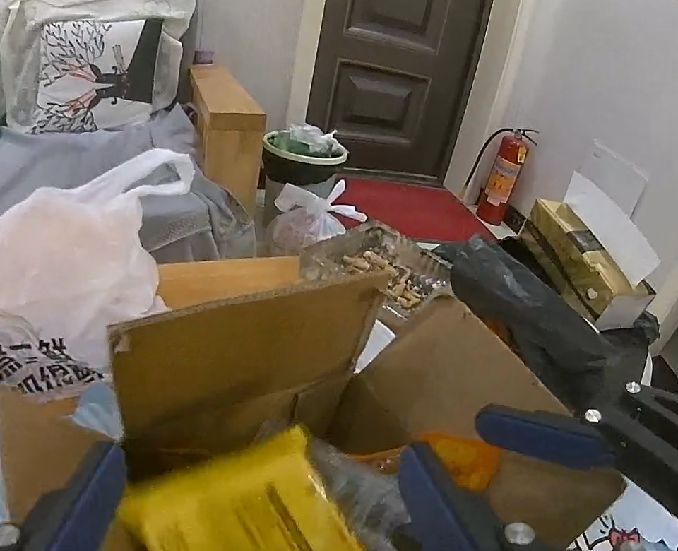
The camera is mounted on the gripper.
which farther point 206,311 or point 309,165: point 309,165
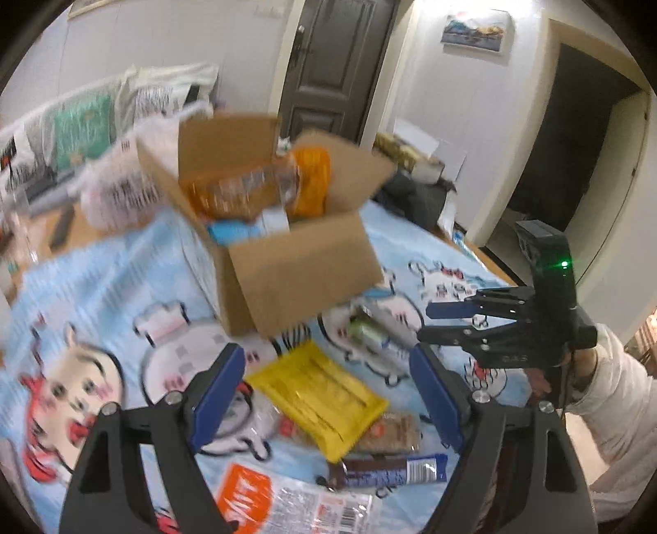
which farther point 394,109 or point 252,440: point 394,109
